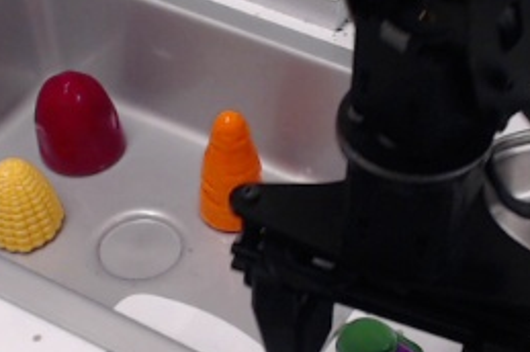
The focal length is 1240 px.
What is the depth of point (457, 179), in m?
0.303
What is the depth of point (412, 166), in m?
0.301
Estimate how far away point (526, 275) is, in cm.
33.6
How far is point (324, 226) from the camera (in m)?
0.349
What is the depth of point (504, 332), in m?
0.340
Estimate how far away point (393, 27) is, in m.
0.285
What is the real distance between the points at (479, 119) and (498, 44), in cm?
2.2
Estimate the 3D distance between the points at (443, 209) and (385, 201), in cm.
1.5
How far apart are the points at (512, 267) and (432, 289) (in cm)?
2.3
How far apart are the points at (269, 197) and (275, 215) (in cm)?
0.8
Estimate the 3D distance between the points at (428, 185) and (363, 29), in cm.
4.1
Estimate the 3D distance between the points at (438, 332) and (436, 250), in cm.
4.0
